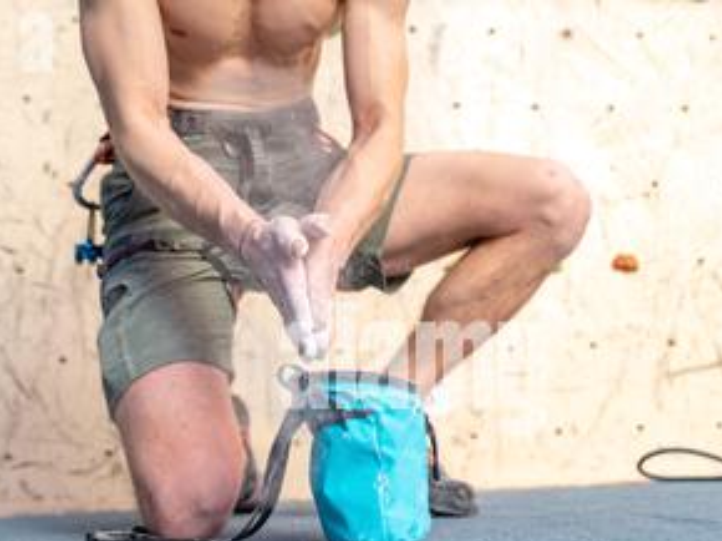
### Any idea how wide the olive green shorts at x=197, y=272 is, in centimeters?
38.1 centimeters

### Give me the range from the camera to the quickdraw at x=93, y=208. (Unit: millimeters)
2139 millimeters

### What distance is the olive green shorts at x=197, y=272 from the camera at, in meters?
1.950 meters

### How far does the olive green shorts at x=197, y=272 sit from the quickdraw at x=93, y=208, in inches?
10.6 inches

